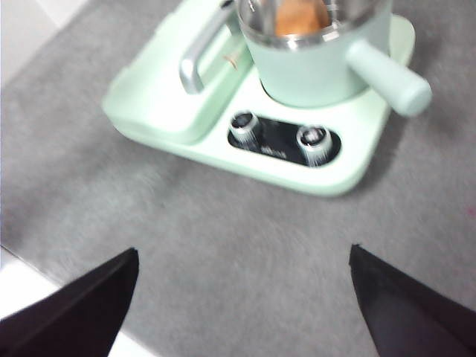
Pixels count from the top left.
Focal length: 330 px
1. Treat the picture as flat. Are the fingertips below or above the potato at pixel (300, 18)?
below
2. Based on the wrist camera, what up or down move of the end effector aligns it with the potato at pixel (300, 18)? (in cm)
up 9.9 centimeters
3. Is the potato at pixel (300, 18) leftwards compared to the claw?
nope
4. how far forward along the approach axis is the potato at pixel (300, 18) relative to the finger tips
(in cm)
27.0 centimeters
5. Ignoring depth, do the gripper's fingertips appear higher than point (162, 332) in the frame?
yep
